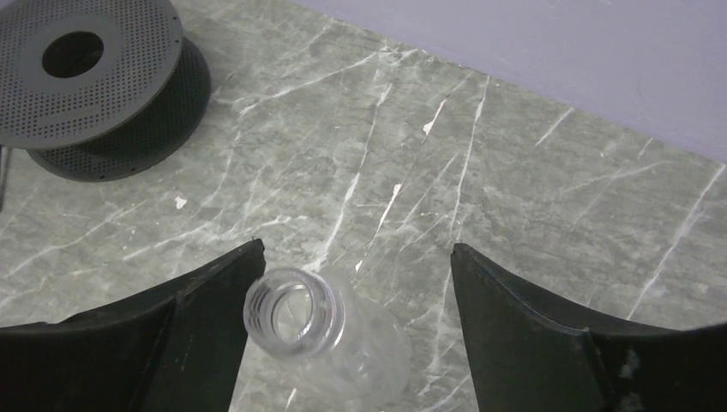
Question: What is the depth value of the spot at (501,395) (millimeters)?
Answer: 93 millimeters

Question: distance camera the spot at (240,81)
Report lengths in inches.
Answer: 15.9 inches

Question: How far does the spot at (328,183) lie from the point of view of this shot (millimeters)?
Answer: 357 millimeters

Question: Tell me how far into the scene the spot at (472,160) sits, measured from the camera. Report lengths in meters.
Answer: 0.364 meters

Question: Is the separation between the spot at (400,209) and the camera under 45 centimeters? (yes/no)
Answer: Yes

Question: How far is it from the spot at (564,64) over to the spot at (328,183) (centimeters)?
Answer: 25.5 centimeters

